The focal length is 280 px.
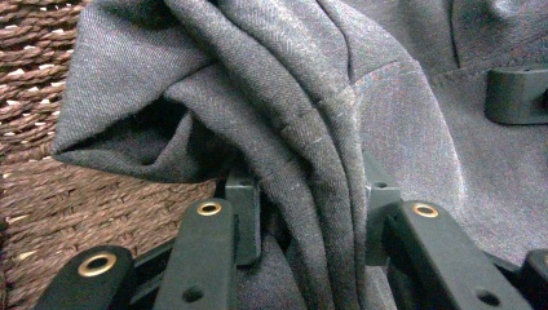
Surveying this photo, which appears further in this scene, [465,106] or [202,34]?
[465,106]

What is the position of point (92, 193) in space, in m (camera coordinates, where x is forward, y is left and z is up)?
(0.169, 0.110, -0.023)

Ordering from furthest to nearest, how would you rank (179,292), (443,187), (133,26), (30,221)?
(30,221) > (443,187) > (133,26) > (179,292)

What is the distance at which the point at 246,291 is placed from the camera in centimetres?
7.7

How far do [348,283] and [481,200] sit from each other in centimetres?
7.8

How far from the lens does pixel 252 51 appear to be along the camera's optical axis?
63 millimetres

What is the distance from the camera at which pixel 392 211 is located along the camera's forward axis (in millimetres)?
75

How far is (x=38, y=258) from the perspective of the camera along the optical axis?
14.8cm

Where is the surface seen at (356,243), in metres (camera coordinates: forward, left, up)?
(0.073, -0.021, -0.023)

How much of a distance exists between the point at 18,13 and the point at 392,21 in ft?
0.56

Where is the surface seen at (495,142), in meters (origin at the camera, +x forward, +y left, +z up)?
(0.122, -0.097, 0.006)

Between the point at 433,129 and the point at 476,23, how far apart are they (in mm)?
49

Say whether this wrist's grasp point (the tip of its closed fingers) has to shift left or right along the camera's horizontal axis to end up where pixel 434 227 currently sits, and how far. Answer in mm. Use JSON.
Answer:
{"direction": "right", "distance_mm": 27}

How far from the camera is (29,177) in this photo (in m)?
0.17

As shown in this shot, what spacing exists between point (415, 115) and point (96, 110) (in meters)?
0.11

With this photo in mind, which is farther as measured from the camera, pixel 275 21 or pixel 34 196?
pixel 34 196

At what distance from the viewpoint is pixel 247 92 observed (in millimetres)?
67

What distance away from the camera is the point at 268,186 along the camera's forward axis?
71 mm

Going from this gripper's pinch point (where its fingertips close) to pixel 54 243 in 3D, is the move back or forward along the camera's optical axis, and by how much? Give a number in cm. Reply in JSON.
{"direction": "forward", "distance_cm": 3.9}

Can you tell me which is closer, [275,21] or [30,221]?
[275,21]

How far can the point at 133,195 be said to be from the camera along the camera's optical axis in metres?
0.17

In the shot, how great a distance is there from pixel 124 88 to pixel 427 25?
0.14m

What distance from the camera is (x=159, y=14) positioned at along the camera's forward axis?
0.07 metres

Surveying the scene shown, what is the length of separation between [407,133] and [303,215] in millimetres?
69

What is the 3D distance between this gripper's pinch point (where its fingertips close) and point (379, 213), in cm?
4.4

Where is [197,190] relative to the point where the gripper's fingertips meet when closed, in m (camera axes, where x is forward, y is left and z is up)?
(0.063, 0.058, -0.015)

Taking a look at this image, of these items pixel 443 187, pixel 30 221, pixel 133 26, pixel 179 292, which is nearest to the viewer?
pixel 179 292
